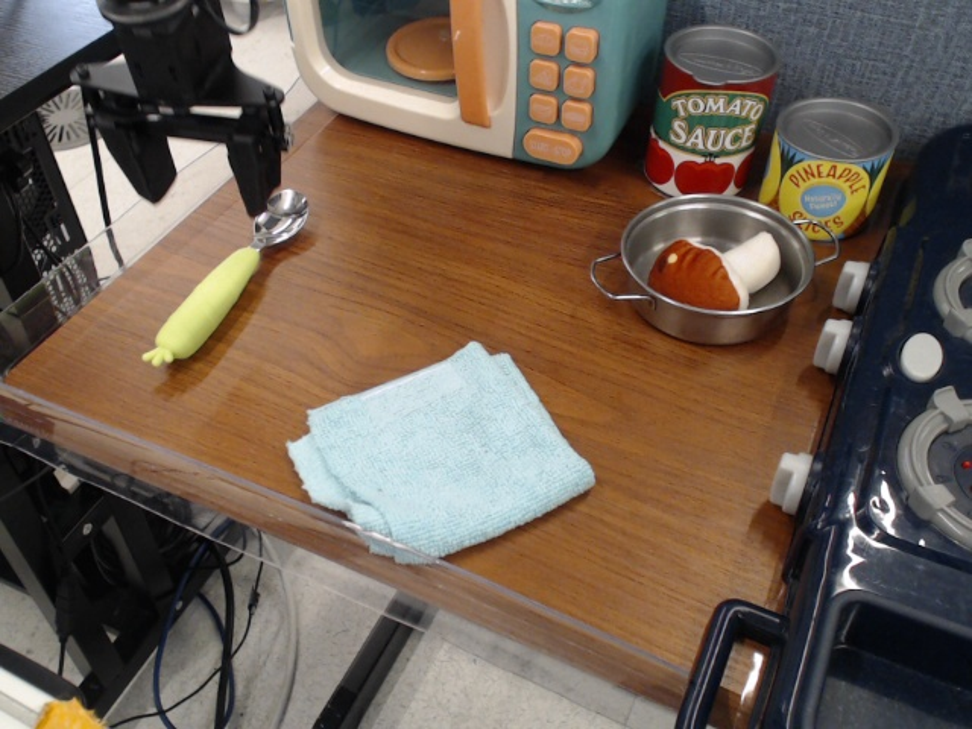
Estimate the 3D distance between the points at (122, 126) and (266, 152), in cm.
6.9
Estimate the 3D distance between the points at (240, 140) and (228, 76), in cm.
3.2
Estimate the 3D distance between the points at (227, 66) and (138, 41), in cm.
4.6
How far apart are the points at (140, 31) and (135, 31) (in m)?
0.002
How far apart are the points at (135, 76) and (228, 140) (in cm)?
4.7
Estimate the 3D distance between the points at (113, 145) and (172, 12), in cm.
8.8
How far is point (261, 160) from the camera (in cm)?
43.4
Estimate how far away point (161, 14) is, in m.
0.380
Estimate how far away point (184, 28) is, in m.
0.399
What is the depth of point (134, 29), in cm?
39.3
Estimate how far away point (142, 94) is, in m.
0.420
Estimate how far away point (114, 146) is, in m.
0.444
